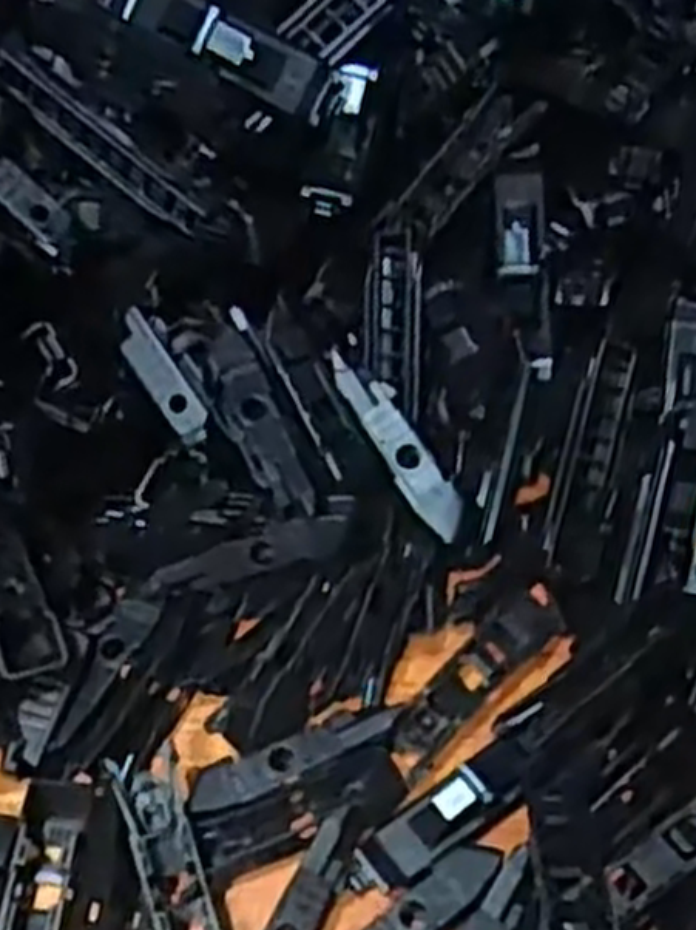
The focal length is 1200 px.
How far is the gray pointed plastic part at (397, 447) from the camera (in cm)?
35.6
